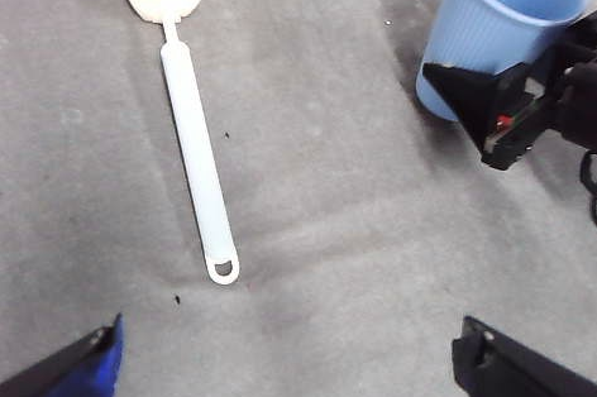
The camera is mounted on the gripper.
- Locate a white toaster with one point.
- This photo doesn't show any white toaster.
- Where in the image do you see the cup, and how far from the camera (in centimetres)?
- (498,13), 34.1 centimeters
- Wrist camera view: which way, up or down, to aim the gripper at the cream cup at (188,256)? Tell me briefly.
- I can't find the cream cup in this picture.
